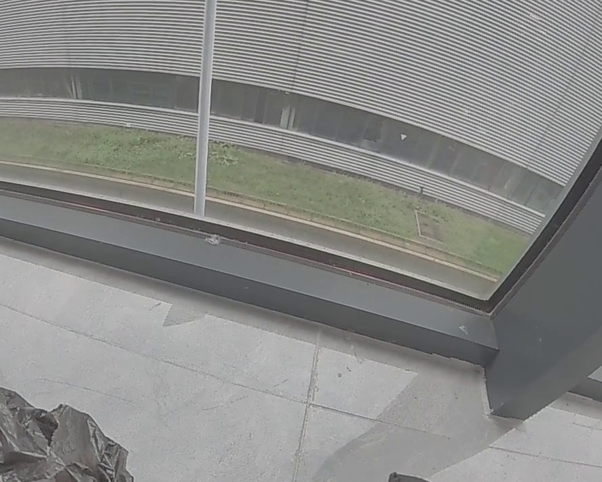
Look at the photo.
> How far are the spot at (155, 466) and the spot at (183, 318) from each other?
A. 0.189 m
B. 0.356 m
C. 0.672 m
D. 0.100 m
A
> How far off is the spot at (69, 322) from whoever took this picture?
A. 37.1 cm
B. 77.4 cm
A
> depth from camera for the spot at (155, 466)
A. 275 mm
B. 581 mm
A
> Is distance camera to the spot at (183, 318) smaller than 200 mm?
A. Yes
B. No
B
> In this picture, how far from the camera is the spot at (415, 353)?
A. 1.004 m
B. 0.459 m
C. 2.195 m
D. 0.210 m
B
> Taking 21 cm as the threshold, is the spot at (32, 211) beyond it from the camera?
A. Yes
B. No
A
